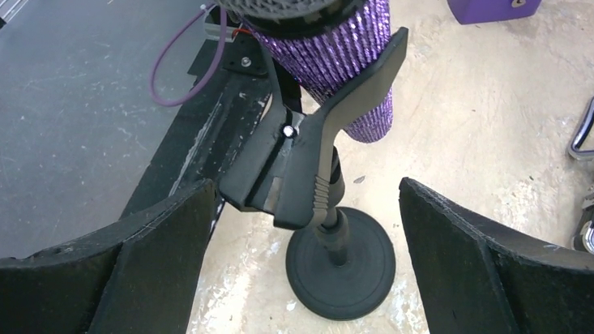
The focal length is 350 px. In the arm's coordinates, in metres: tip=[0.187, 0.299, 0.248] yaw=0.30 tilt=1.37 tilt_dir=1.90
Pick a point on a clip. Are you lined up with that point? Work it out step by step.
Clip: pixel (314, 156)
Going straight down, the gripper lands at: (303, 206)
Error right in the image ≈ 0.007 m
Error up in the image ≈ 0.003 m
Image right, in the arm's axes = (cos(yaw), sin(yaw)) = (cos(0.30), sin(0.30)) = (0.955, 0.296)
Image up, in the arm's axes = (-sin(yaw), cos(yaw)) = (-0.296, 0.955)
Move = error right × image right + error up × image up = 0.007 × (0.955, 0.296) + 0.003 × (-0.296, 0.955) = (0.006, 0.005) m
New position = tip + move = (0.187, 0.299) + (0.006, 0.005) = (0.193, 0.304) m
Length of the move = √(0.006² + 0.005²) = 0.008 m
Lined up (within 0.02 m)? 0.008 < 0.02, so yes
